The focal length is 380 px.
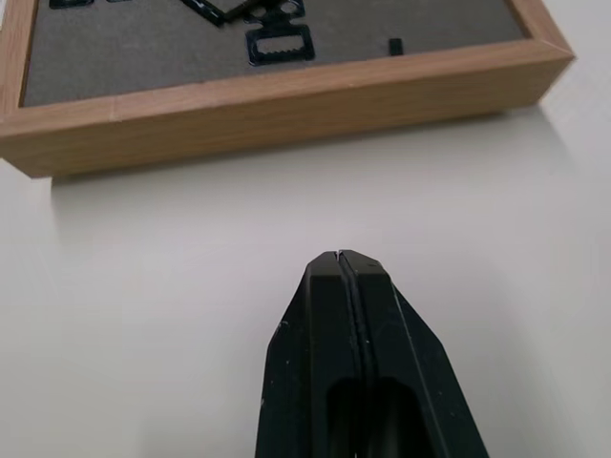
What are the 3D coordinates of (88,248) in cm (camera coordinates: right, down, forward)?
(-6.3, 0.6, 11.1)

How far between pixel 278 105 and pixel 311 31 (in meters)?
0.031

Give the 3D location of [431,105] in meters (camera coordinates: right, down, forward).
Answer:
(0.041, -0.038, 0.117)

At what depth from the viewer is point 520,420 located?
3.62 inches

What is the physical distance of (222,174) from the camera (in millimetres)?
122

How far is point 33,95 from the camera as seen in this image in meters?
0.106

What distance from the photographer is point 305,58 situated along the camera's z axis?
4.46 inches

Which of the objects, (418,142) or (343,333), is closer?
(343,333)

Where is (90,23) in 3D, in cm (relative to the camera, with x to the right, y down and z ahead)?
(-6.7, -6.5, 11.9)

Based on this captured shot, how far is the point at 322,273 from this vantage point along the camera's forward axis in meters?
0.075

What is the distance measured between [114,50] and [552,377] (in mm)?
155

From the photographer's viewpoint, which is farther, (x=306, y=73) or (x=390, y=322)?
(x=306, y=73)

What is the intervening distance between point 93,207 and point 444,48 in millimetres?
119

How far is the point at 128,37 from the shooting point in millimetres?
116

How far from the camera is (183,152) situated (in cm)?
11.6

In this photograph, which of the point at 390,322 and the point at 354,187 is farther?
the point at 354,187

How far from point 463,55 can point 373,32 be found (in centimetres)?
2.8

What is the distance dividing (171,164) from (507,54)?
108mm

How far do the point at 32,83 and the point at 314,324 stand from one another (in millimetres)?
108

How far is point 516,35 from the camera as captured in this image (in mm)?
114

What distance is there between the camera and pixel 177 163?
124mm
